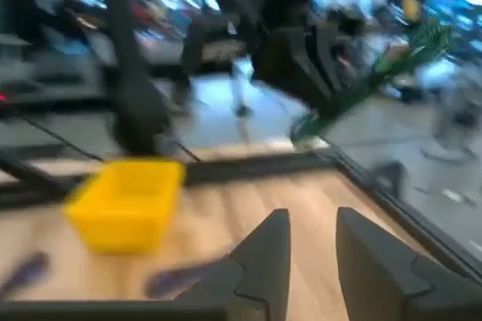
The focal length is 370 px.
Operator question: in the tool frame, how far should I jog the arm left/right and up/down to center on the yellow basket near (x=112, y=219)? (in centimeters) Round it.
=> left by 22; down by 17
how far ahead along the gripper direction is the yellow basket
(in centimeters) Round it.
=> 30
